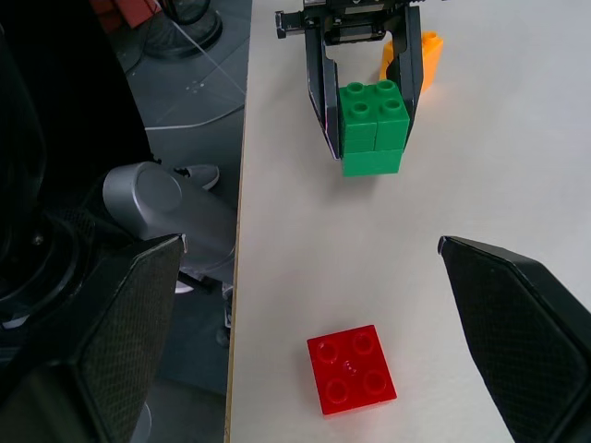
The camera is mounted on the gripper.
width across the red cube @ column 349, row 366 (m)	0.030
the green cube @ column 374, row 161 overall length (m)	0.030
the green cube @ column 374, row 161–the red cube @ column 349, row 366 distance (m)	0.105
